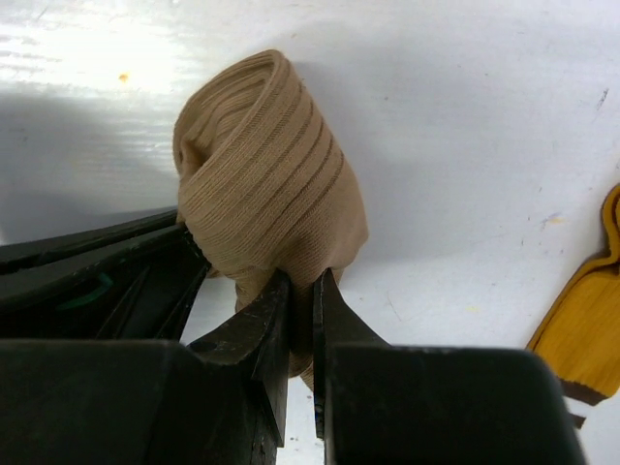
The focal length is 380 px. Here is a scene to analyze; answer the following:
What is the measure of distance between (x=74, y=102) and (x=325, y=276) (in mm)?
114

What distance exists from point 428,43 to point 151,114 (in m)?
0.117

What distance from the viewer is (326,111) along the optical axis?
16.0 centimetres

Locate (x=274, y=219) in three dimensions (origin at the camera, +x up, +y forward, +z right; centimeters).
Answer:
(0.4, 12.7, -1.4)

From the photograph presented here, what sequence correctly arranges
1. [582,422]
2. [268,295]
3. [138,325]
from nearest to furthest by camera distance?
[268,295], [138,325], [582,422]

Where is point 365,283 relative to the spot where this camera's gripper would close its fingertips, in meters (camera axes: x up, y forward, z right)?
(-0.008, 0.045, 0.030)

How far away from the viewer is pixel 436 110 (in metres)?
0.169

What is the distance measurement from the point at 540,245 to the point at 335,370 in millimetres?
213

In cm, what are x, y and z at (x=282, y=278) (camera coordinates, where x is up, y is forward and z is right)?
(-1.6, 13.0, -1.2)

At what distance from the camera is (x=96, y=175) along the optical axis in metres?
0.152

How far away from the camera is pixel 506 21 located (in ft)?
0.529

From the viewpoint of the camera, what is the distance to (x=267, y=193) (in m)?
0.124

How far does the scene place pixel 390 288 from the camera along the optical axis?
198 millimetres

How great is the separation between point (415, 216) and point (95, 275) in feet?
0.449

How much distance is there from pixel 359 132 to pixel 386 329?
107 millimetres

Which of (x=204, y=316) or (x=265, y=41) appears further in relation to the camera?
(x=204, y=316)

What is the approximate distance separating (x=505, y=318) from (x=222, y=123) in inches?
7.47

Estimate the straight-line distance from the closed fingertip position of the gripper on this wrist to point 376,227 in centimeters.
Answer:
5.2

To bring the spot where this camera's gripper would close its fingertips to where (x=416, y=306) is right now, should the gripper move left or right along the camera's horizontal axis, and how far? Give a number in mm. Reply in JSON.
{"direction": "right", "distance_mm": 58}

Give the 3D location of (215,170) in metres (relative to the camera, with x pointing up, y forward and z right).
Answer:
(0.020, 0.123, -0.033)

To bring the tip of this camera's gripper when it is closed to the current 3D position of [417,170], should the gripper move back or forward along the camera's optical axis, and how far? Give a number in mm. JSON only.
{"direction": "forward", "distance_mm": 29}

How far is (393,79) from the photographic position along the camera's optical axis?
0.161 meters

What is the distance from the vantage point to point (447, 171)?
7.12 inches

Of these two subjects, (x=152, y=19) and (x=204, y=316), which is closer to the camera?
(x=152, y=19)

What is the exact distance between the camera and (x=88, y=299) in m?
0.120

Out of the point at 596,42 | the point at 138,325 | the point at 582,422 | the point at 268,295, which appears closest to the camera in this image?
the point at 268,295

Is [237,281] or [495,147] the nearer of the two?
[237,281]
